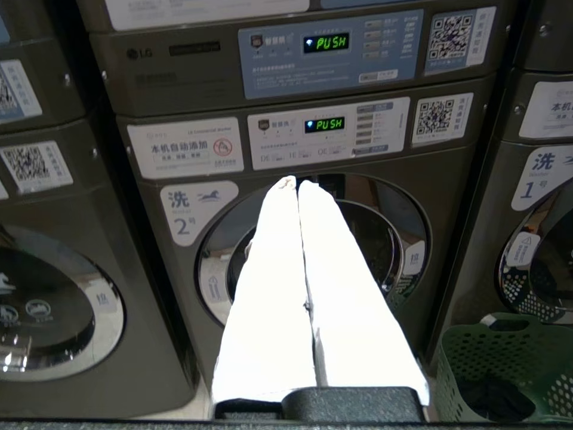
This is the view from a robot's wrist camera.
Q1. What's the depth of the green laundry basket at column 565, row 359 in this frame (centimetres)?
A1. About 111.7 cm from the camera.

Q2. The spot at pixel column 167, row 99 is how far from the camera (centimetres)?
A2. 62.0 cm, roughly.

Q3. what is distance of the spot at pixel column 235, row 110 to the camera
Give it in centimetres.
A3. Around 64.2 cm.

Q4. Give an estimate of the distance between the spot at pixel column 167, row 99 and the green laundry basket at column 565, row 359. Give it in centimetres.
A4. The distance is about 122.5 cm.

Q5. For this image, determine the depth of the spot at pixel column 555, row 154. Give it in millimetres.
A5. Looks like 775 mm.

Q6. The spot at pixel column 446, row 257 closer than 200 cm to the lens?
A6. Yes.

